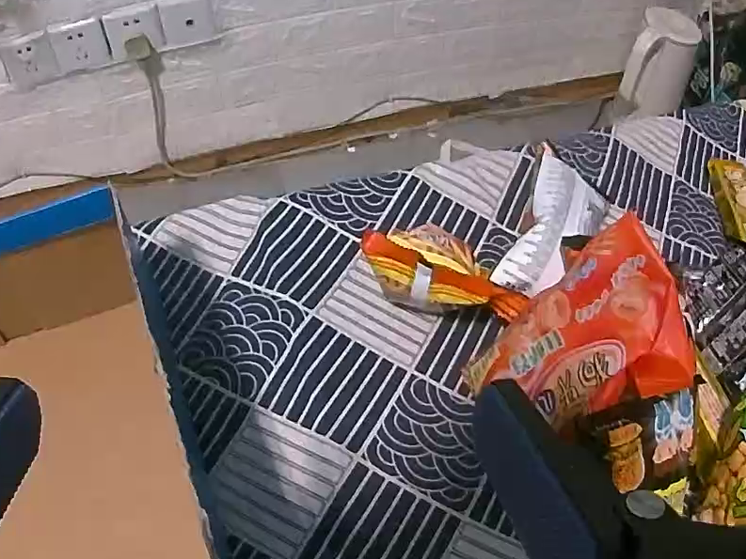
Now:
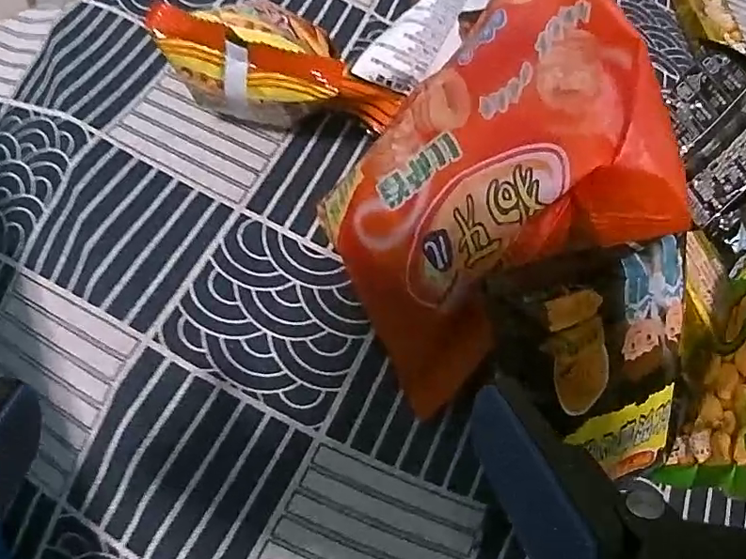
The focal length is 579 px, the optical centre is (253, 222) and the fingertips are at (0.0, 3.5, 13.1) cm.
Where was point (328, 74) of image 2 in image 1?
[482, 288]
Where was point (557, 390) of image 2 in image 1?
[614, 481]
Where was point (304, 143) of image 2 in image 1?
[450, 324]
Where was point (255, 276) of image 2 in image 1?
[422, 416]
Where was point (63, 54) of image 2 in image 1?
[273, 245]
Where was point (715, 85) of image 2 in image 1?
[732, 273]
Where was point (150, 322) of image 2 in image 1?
[359, 446]
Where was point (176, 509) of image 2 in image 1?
out of view
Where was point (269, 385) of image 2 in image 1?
[434, 486]
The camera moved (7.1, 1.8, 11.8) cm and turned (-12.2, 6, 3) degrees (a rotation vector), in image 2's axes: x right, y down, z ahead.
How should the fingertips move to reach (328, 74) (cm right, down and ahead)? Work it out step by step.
In image 1: (482, 288)
Lens distortion: too large to triangulate
Depth ≈ 21.3 cm
Right of the camera ≈ 2.9 cm
Down from the camera ≈ -5.6 cm
From the fingertips = (right, down, depth) − fingertips = (2.9, -5.6, 21.3) − (0.0, 3.5, 13.1) = (2.9, -9.1, 8.2) cm
Would closing now pinch that exact spot? no
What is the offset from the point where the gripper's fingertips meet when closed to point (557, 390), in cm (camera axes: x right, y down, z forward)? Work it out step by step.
In image 1: (614, 481)
Lens distortion: too large to triangulate
Depth ≈ 14.6 cm
Right of the camera ≈ 8.8 cm
Down from the camera ≈ 4.9 cm
From the fingertips = (right, down, depth) − fingertips = (8.8, 4.9, 14.6) − (0.0, 3.5, 13.1) = (8.8, 1.4, 1.5) cm
Would closing now pinch that exact spot? no
